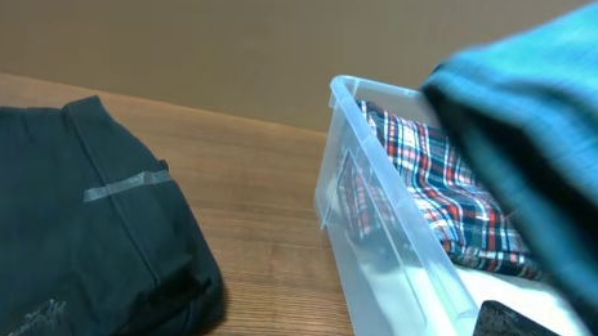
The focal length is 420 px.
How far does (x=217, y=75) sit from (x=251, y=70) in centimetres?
4.9

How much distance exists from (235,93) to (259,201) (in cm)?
21.7

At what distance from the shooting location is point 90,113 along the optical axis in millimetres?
379

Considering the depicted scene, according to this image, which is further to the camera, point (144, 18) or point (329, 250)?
point (144, 18)

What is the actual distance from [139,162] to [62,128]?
84 millimetres

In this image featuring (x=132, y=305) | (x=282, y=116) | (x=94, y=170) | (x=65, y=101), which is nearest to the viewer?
(x=132, y=305)

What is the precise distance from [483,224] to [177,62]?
16.90 inches

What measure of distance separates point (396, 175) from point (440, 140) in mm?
190

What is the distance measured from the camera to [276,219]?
1.389ft

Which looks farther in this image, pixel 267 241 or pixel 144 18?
pixel 144 18

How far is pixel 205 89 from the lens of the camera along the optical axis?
0.59 meters

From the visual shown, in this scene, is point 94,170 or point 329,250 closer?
point 94,170

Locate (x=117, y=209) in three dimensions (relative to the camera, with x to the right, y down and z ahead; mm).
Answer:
(-133, 30, 300)

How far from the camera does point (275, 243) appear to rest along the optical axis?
38.8 centimetres

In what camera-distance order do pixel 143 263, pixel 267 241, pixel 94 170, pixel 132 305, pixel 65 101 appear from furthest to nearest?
pixel 65 101 > pixel 267 241 > pixel 94 170 > pixel 143 263 > pixel 132 305

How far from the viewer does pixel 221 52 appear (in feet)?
1.85

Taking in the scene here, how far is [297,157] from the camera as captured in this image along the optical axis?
552 mm

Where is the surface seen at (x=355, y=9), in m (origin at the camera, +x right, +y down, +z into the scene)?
(0.073, -0.209, 0.558)

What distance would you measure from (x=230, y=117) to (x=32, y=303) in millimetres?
407

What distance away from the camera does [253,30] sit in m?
0.56

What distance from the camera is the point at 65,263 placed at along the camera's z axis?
25.6 cm

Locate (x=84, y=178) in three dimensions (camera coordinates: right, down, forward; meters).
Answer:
(-0.168, 0.008, 0.318)

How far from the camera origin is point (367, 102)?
43.4 centimetres
